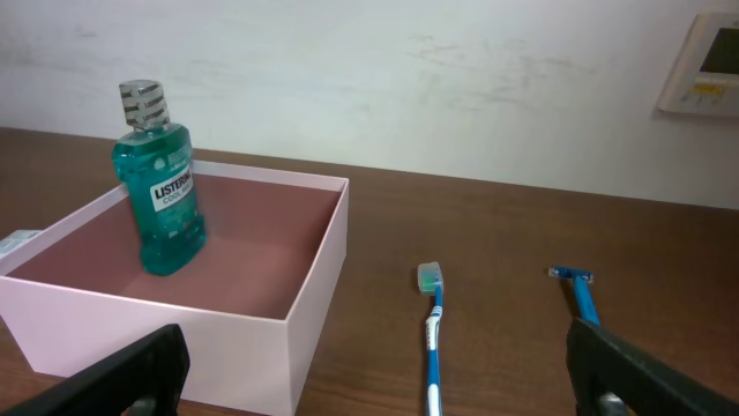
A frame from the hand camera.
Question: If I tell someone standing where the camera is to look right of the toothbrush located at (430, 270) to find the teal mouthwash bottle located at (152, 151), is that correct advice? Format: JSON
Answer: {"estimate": "no"}

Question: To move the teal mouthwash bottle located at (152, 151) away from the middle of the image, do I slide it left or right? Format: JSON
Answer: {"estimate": "left"}

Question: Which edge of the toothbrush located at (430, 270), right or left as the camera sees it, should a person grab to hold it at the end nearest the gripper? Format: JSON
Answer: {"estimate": "left"}

